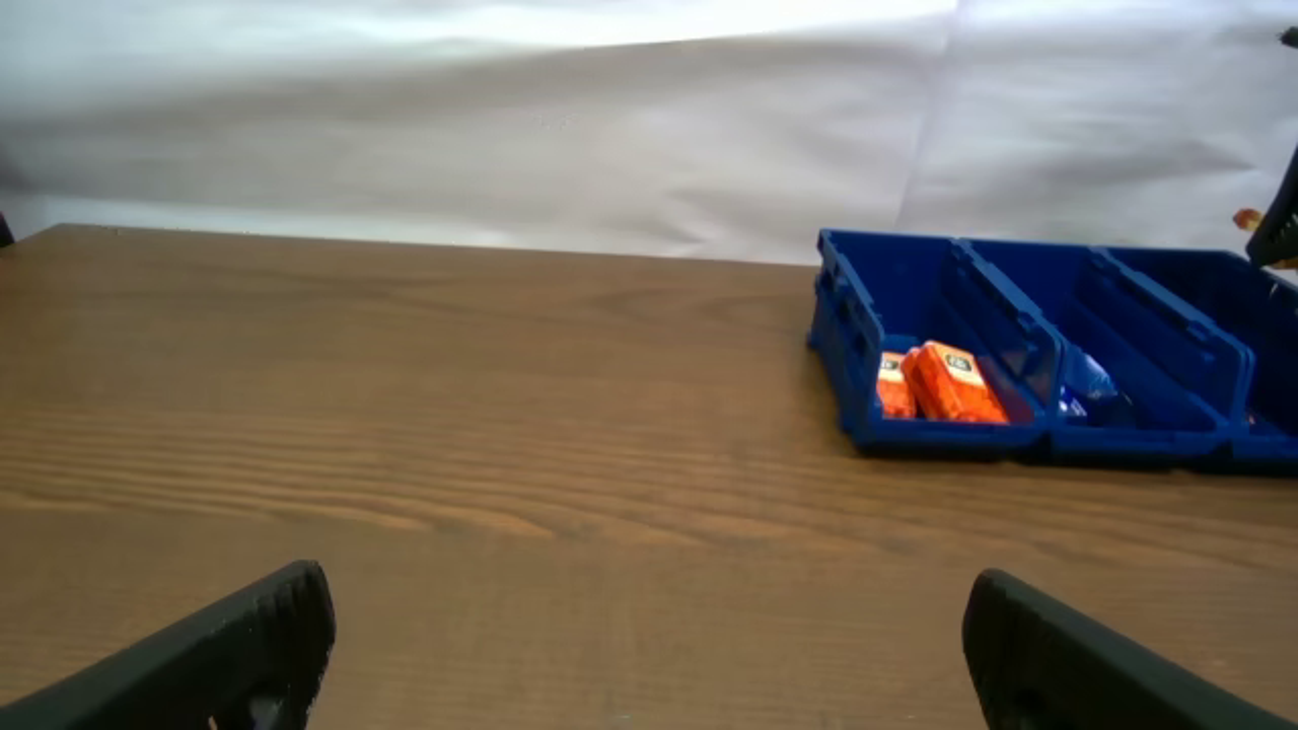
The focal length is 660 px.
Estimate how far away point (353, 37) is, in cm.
52.1
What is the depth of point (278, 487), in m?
0.339
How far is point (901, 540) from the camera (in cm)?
32.7
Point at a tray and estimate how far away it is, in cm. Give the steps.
Location: (842, 345)
Edges: (810, 336), (1057, 354)
Apparent size = sqrt((1057 - 810)^2 + (354 - 336)^2) = 248 px
Real size ≈ 15.5 cm
Depth = focal length * real size / apparent size = 660 * 15.5 / 248 = 41.2 cm
